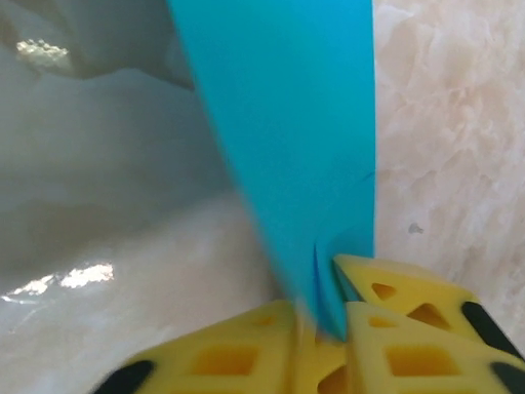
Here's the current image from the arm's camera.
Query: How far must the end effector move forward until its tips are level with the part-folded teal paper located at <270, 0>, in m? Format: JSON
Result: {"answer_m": 0.047}
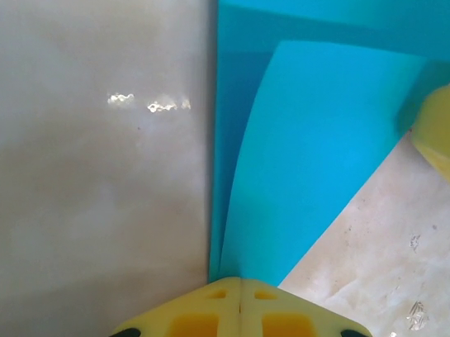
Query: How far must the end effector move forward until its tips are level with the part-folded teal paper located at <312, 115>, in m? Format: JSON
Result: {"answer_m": 0.023}
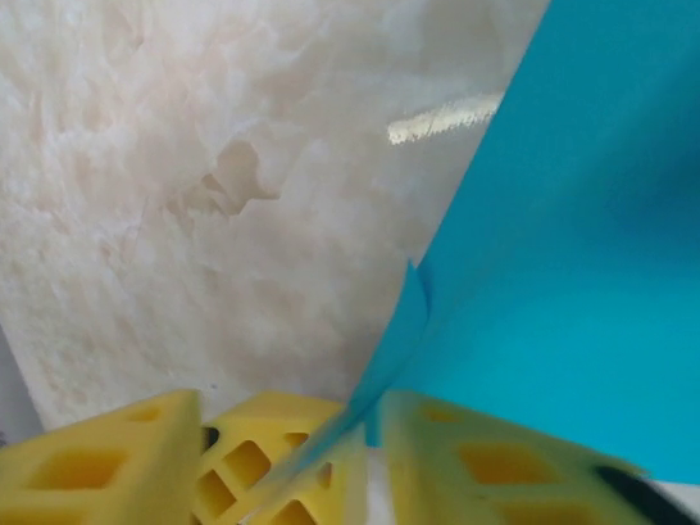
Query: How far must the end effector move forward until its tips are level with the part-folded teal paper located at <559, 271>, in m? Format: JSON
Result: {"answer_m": 0.038}
